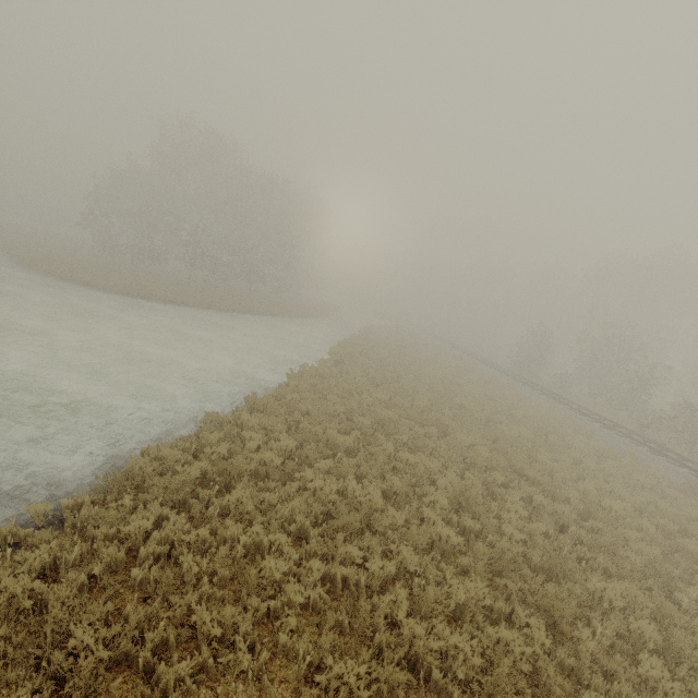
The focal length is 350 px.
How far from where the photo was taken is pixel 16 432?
318 inches

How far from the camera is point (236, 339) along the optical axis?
2211 cm

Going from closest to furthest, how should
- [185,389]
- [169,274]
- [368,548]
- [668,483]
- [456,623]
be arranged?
[456,623], [368,548], [185,389], [668,483], [169,274]

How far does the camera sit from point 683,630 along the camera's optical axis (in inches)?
260

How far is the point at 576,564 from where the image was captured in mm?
7938

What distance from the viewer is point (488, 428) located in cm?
1595

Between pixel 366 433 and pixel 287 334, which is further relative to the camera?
pixel 287 334

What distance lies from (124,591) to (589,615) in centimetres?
799

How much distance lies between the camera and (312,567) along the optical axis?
5.88 meters

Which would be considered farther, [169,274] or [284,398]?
[169,274]

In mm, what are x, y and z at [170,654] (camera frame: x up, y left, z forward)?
(-3801, 2215, 4336)

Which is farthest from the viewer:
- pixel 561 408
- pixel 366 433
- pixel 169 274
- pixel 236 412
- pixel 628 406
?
pixel 169 274

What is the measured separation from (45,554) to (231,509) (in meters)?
2.71

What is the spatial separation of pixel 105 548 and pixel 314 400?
351 inches

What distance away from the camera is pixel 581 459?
51.2 feet

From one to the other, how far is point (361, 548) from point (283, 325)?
85.1ft

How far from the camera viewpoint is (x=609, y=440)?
18641 mm

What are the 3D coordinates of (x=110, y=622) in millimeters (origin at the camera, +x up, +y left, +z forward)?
(-3382, 2950, 4320)

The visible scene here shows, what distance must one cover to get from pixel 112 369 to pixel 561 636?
14915 mm

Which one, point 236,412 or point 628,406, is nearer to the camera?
point 236,412
